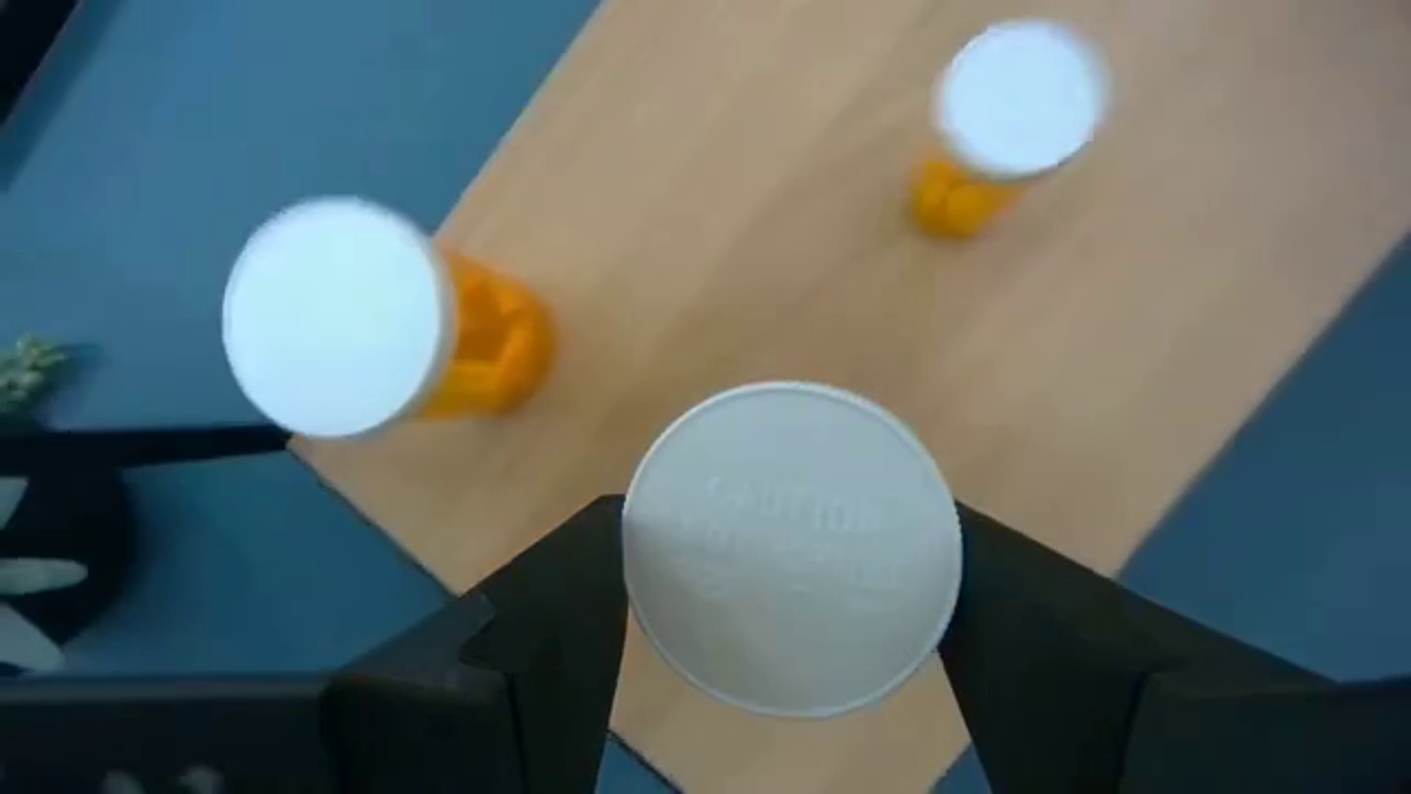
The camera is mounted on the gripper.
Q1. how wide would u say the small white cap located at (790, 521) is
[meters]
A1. 0.042 m

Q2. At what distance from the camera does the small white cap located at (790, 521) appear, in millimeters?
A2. 90 mm

